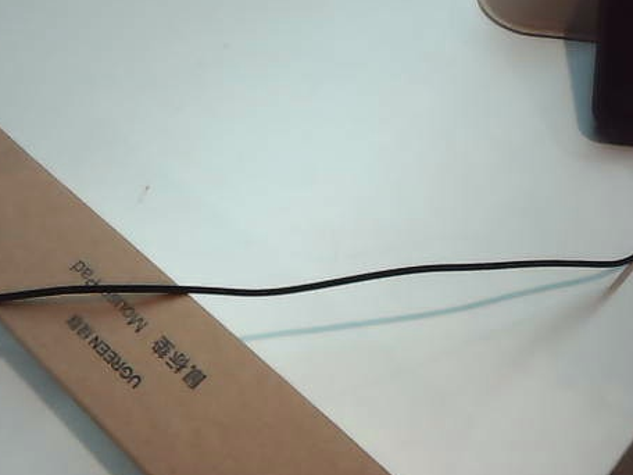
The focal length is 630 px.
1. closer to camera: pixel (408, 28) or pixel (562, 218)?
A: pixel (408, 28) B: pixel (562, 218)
B
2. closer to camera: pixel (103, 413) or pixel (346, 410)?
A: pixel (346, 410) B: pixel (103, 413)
B
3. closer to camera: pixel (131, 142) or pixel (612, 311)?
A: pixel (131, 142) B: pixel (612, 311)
B
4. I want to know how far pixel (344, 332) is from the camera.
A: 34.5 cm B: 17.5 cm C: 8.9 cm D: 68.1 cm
A
